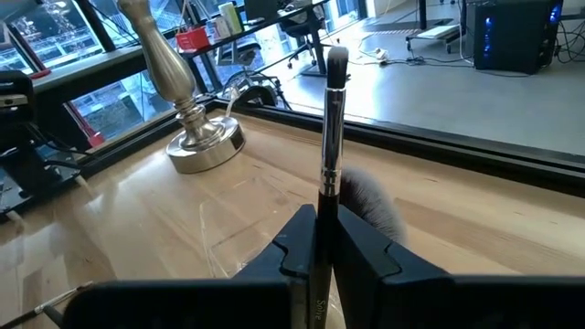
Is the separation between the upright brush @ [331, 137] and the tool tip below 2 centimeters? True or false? false
